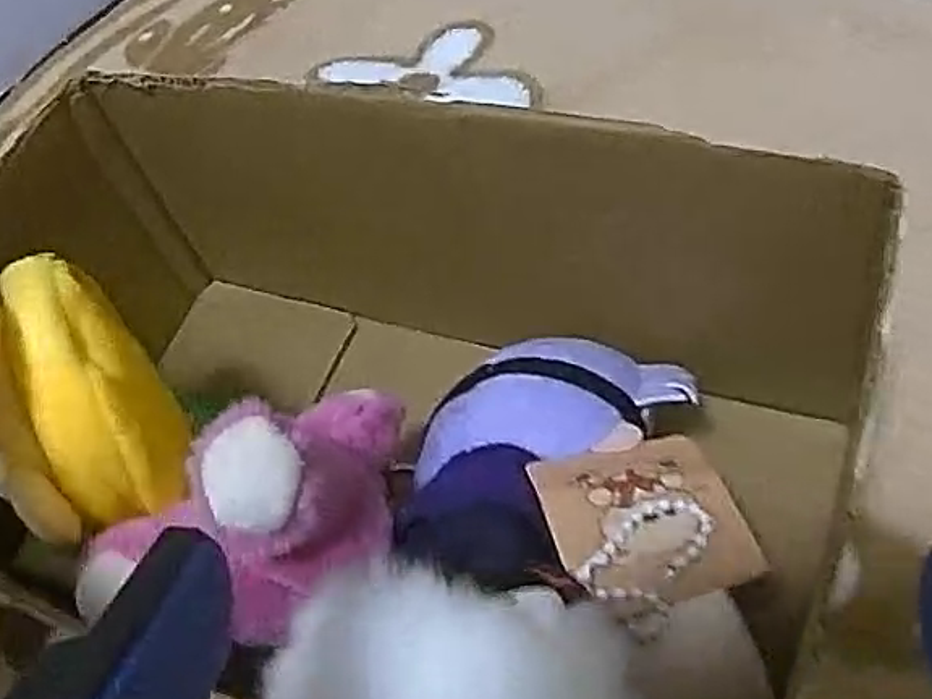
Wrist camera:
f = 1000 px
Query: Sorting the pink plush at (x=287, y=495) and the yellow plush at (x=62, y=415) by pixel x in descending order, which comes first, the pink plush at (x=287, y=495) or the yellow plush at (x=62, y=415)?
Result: the pink plush
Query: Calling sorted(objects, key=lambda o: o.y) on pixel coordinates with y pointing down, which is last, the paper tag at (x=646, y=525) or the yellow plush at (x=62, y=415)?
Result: the paper tag
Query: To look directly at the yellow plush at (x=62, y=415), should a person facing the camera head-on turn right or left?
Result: right
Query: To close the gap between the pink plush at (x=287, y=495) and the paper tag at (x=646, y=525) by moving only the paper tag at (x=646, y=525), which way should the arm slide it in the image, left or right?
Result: left
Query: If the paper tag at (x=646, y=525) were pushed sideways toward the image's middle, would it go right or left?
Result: left
